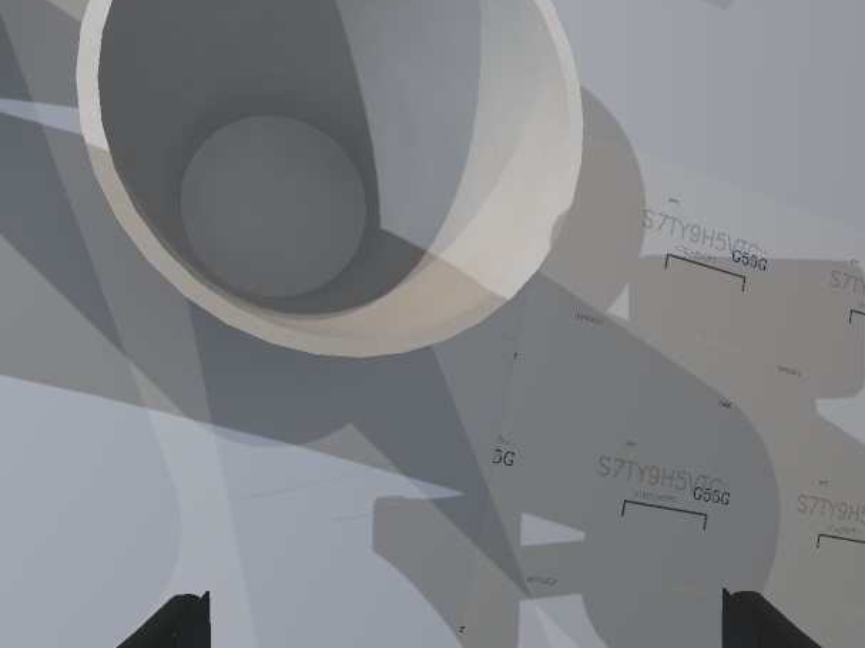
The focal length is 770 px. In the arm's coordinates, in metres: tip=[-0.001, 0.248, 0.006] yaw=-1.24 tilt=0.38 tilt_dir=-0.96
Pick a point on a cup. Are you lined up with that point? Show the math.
Cup: at (334, 141)
Where the gripper would land: (347, 515)
Gap right in the image ~ -0.004 m
Gap up in the image ~ 0.118 m
Image right, in the arm's axes = (cos(yaw), sin(yaw)) = (cos(-1.24), sin(-1.24)) = (0.325, -0.946)
Image up, in the arm's axes = (-sin(yaw), cos(yaw)) = (0.946, 0.325)
Move = gap right * image right + gap up * image up = -0.004 * (0.325, -0.946) + 0.118 * (0.946, 0.325) = (0.110, 0.042) m
New position = tip + move = (-0.001, 0.248) + (0.110, 0.042) = (0.109, 0.290) m
Distance to move = sqrt(0.110**2 + 0.042**2) = 0.118 m
Lined up (within 0.02 m)? 0.118 >= 0.02, so no
